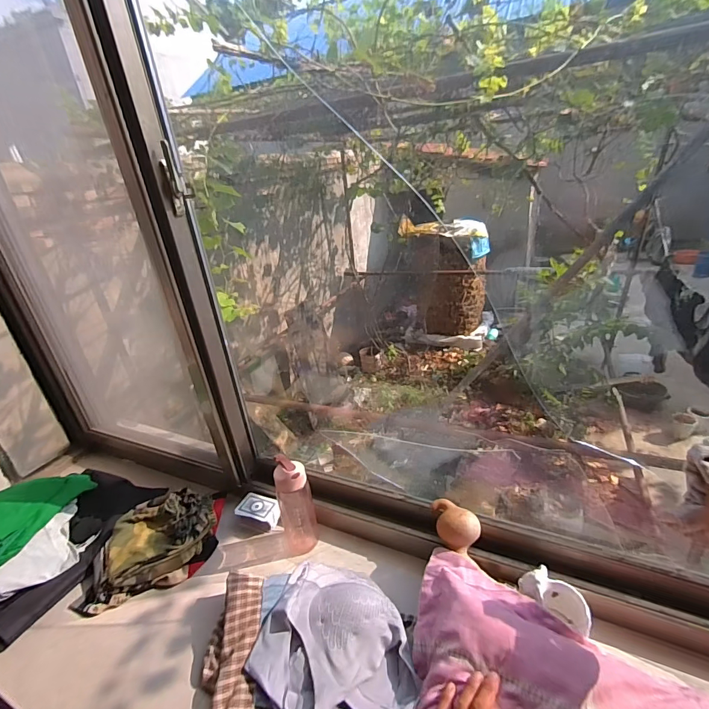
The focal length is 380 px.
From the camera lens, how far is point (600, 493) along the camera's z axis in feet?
7.250

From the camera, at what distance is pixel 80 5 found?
1.699 feet

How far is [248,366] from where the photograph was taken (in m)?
2.847

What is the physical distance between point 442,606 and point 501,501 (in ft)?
6.903

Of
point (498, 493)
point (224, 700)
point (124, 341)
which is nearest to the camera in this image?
point (224, 700)

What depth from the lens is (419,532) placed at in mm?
736

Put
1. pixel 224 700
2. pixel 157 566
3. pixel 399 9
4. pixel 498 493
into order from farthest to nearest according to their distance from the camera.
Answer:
pixel 498 493
pixel 399 9
pixel 157 566
pixel 224 700

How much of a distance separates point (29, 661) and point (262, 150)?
2.715m

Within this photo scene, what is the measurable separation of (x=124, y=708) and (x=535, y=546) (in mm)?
683

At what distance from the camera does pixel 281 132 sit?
2.535 m

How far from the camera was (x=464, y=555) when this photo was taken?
65.6 cm

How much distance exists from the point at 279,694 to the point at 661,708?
1.554 ft

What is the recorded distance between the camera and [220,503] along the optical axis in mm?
875

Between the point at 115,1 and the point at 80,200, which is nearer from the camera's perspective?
the point at 115,1

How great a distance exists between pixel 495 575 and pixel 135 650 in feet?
2.029

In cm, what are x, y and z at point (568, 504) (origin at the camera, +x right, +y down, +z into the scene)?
(124.4, 87.0, 223.6)

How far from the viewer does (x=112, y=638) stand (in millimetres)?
646

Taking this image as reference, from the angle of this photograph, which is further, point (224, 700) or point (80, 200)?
point (80, 200)

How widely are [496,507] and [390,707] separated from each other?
7.106ft

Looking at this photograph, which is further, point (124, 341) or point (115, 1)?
point (124, 341)

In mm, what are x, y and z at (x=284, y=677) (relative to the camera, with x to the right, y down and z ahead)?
(-99, 458, 545)

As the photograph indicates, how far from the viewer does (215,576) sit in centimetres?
74.1

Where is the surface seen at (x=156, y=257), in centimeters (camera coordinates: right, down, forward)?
(-34.8, -17.0, 67.6)
